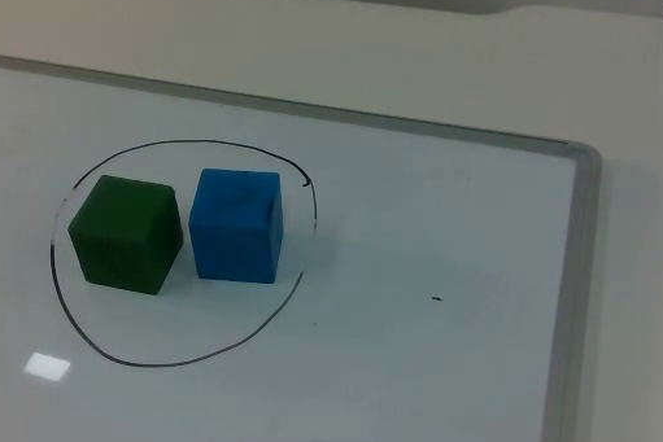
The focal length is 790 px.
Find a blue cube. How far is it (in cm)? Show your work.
Pixel: (236, 226)
Endpoints: (232, 280), (239, 170)
Size in pixels = √((239 - 232)² + (280 - 170)²) = 110 px
True size ≈ 6.7 cm
Distance from the camera = focal length × true size / size in pixels = 790 × 6.7 / 110 = 48.1 cm
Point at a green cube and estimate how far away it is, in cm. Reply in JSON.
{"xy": [125, 232], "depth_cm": 45.8}
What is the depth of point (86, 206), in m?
0.473
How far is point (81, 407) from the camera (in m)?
0.441
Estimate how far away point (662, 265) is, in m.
0.493
